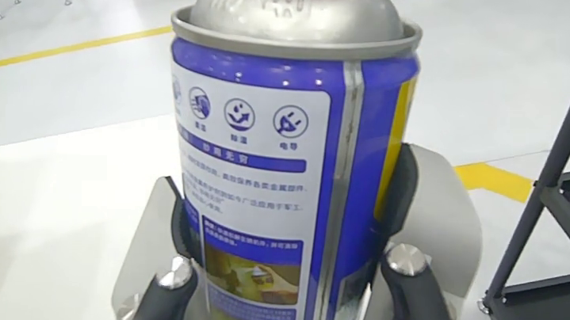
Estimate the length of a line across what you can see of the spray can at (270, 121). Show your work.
Physical size ≈ 5.3 cm
Endpoints: (178, 119), (404, 125)
Size in pixels = √((404 − 178)² + (125 − 119)²) = 226 px
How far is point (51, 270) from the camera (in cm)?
29.8
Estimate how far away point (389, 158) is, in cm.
9.4
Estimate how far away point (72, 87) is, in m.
1.83
